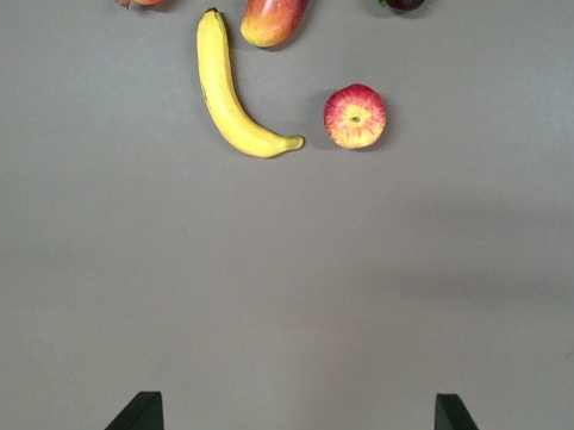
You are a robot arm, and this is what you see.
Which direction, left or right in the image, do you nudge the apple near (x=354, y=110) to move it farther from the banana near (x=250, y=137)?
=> Right
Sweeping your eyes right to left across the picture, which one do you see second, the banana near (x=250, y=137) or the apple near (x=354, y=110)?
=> The banana
